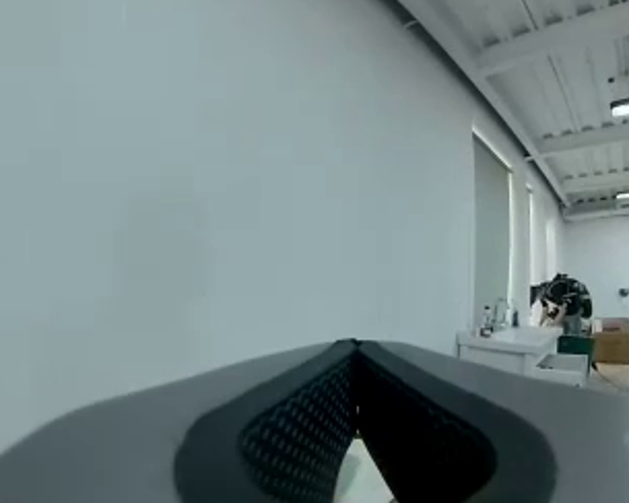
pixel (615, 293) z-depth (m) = 3.92
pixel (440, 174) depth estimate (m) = 1.75
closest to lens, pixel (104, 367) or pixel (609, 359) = pixel (104, 367)
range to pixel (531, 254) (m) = 3.39
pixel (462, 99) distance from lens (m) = 2.03
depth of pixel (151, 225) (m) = 0.80
